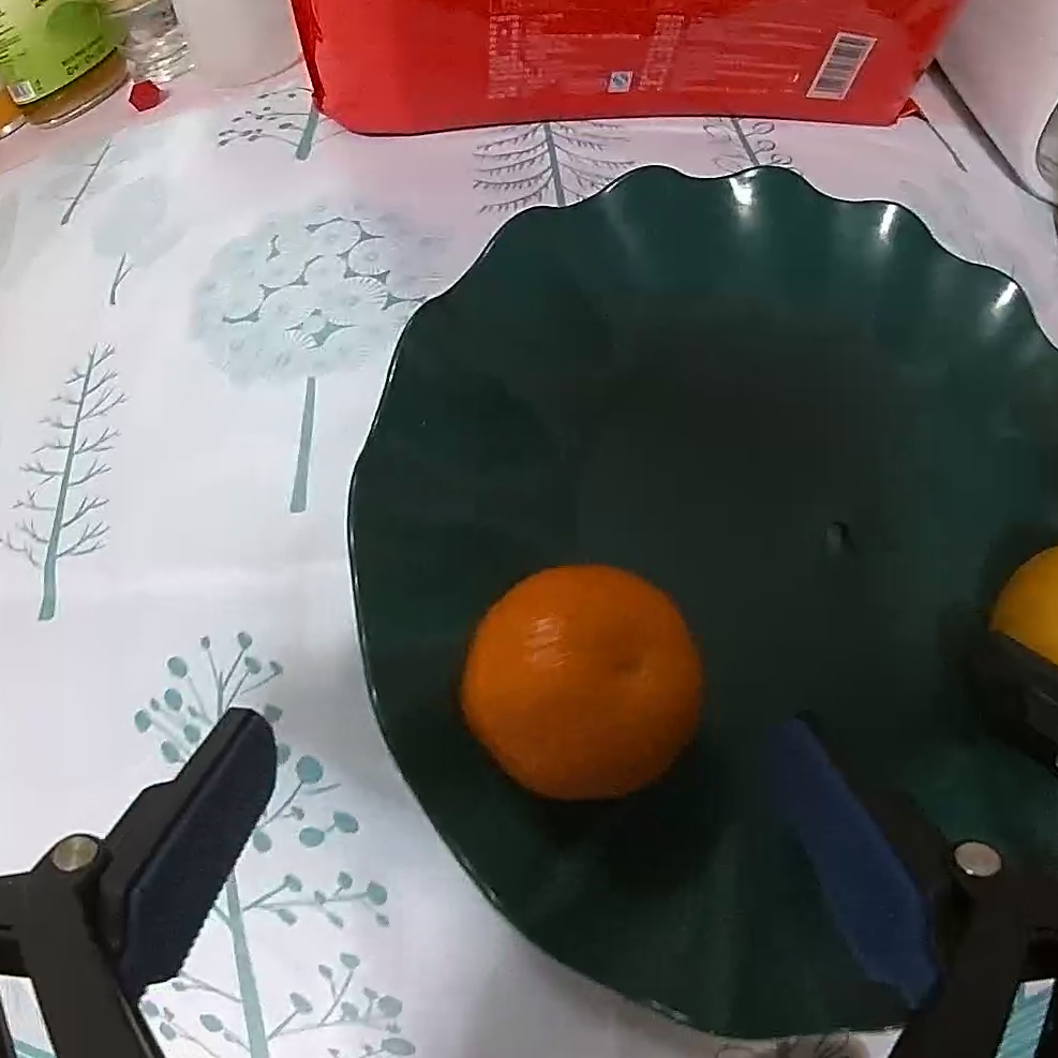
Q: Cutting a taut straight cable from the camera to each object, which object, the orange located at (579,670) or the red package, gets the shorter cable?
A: the orange
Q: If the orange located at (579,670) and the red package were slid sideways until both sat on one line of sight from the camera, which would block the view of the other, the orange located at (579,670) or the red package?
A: the orange
